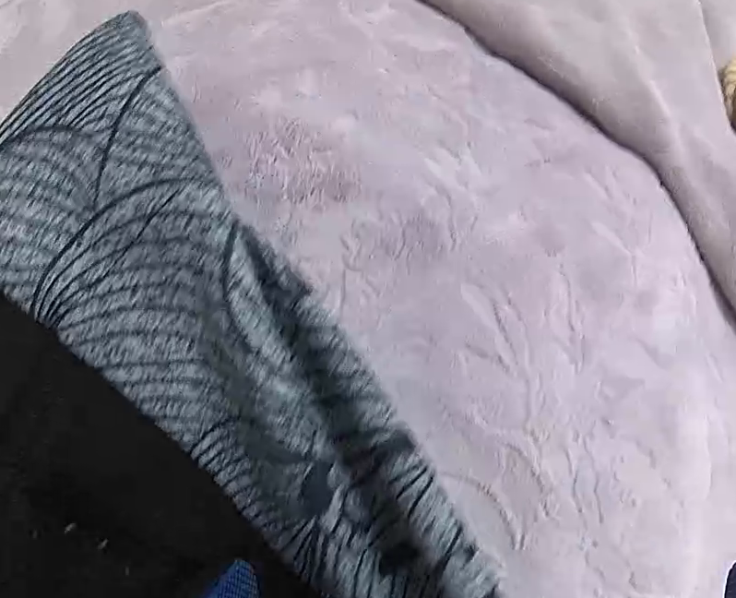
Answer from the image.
Prompt: Less than 40 cm from the camera: is that where the point at (x=492, y=388) is? Reply YES or NO.
Response: YES.

Prompt: Would you say the point at (x=214, y=29) or the point at (x=700, y=22) is farther from the camera?
Response: The point at (x=700, y=22).

Prompt: depth check: the point at (x=686, y=329) vs the point at (x=530, y=460), which is farther
Response: The point at (x=686, y=329).

Prompt: Does the point at (x=220, y=432) fall at a range of less than 7.7 cm from the camera? Reply YES or NO.
Response: NO.

Prompt: Length of the straight line joining the point at (x=700, y=22) and the point at (x=492, y=388)?
Response: 38.5 cm.

